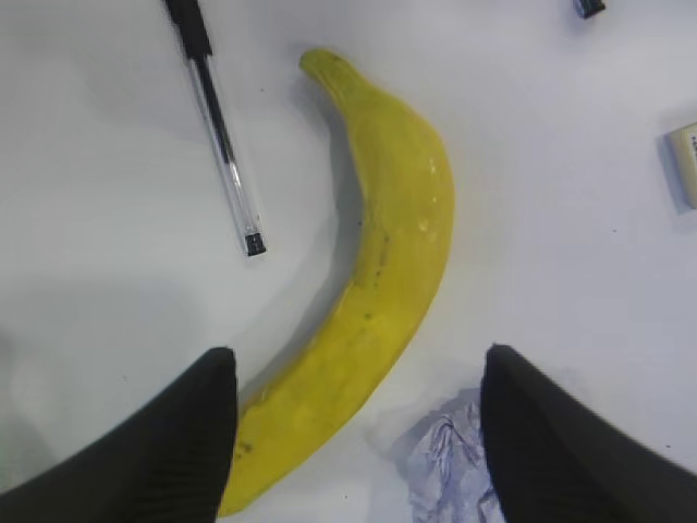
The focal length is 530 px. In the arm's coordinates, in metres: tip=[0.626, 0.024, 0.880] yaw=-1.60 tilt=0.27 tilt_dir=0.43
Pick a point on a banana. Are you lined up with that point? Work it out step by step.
Banana: at (403, 168)
Going straight down, the gripper lands at: (380, 310)
Error right in the picture ~ 0.007 m
Error up in the picture ~ 0.049 m
Picture right, in the arm's axes = (cos(yaw), sin(yaw)) = (cos(-1.60), sin(-1.60)) = (-0.029, -1.000)
Picture up, in the arm's axes = (-sin(yaw), cos(yaw)) = (1.000, -0.029)
Move = error right * picture right + error up * picture up = 0.007 * (-0.029, -1.000) + 0.049 * (1.000, -0.029) = (0.049, -0.008) m
New position = tip + move = (0.626, 0.024) + (0.049, -0.008) = (0.675, 0.016) m
Length of the move = sqrt(0.049**2 + (-0.008)**2) = 0.050 m
Lined up (within 0.02 m)? 0.050 >= 0.02, so no
